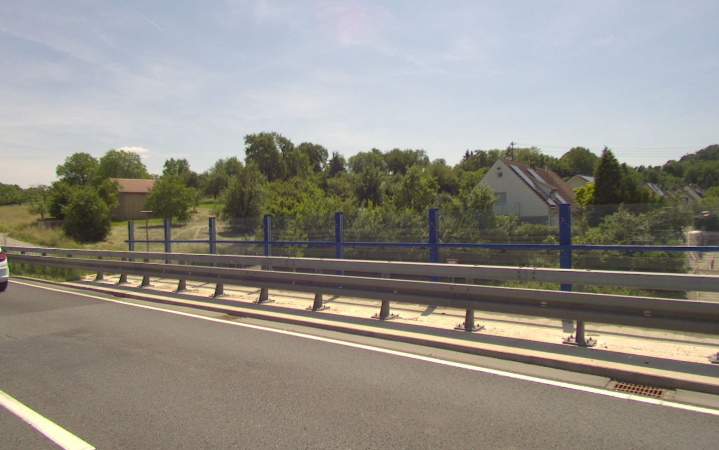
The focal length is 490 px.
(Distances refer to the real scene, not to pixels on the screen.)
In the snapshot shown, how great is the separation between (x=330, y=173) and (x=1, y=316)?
69.5 meters

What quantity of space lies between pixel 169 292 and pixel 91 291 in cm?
264

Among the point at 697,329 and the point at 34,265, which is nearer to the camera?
the point at 697,329

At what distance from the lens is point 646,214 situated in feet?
166

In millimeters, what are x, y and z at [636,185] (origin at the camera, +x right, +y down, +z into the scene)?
(26027, -3662, 49975)

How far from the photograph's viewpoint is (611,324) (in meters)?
5.56

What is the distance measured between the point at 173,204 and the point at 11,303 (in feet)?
183

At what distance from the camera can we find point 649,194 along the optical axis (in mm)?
50427

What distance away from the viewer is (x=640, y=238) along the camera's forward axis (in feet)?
134

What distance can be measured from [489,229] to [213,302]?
31.0m

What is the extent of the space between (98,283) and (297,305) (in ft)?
22.8

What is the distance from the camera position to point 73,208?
45023mm

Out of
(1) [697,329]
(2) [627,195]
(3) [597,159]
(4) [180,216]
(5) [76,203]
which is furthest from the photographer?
(4) [180,216]

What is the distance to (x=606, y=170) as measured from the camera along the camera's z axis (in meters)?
52.3

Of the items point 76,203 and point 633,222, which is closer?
point 633,222

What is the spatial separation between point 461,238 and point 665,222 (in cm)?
2052

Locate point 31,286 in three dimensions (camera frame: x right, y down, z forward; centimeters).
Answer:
(-721, 133, 1018)

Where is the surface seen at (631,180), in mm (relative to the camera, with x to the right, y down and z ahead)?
(25903, -4217, 50618)

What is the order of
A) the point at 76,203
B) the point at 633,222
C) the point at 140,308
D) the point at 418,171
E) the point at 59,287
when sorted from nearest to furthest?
the point at 140,308 → the point at 59,287 → the point at 418,171 → the point at 633,222 → the point at 76,203

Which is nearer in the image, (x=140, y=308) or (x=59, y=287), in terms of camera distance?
(x=140, y=308)

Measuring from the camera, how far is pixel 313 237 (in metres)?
30.6

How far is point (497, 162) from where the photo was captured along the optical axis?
48.8 meters

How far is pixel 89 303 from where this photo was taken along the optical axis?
35.5 feet
